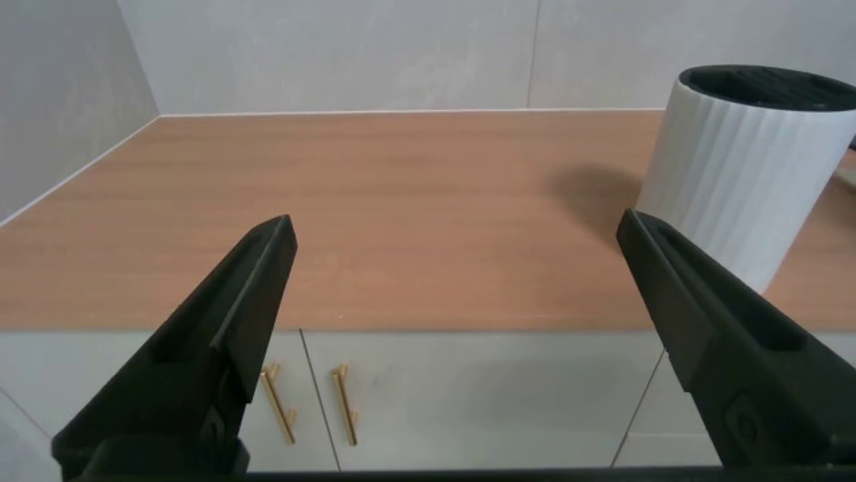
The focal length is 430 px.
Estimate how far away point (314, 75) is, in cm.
81.3
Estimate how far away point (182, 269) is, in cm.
44.9
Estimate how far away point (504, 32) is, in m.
0.77
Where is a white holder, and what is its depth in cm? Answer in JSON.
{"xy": [742, 159], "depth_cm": 33.0}
